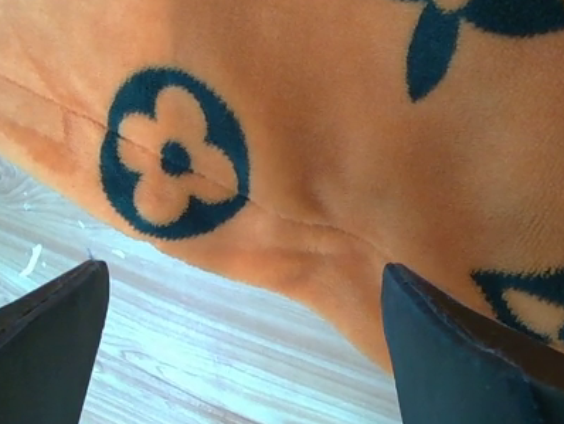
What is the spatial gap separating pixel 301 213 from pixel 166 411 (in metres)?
0.182

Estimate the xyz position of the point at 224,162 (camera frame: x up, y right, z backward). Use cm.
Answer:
(1.5, -1.8, -17.2)

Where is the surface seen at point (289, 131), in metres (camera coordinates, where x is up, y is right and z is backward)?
(0.023, 0.002, -0.160)

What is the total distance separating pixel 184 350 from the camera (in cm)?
27.7

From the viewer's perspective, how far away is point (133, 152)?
18.2 cm

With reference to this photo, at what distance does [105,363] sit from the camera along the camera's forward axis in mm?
310

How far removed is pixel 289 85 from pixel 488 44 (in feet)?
0.172

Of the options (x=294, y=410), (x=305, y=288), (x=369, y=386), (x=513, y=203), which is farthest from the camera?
(x=294, y=410)

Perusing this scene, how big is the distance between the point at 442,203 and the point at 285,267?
2.17 inches

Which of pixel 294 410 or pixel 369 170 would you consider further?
pixel 294 410

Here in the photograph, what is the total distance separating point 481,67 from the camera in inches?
5.38

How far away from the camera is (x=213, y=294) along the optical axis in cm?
25.6

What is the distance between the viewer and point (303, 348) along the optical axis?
243 mm

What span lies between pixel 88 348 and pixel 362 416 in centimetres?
14.6

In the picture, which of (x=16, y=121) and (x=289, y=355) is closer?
(x=16, y=121)

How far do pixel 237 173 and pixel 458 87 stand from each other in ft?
0.228

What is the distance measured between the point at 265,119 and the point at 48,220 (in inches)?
7.07

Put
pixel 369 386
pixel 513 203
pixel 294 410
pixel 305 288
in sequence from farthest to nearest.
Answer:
pixel 294 410, pixel 369 386, pixel 305 288, pixel 513 203

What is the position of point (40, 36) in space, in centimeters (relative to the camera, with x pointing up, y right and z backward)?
(5.8, -8.0, -17.7)

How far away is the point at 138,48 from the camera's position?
16.1cm

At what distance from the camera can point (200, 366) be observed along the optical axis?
0.907 feet

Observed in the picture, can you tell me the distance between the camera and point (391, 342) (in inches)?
5.58

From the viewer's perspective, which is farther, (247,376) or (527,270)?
(247,376)
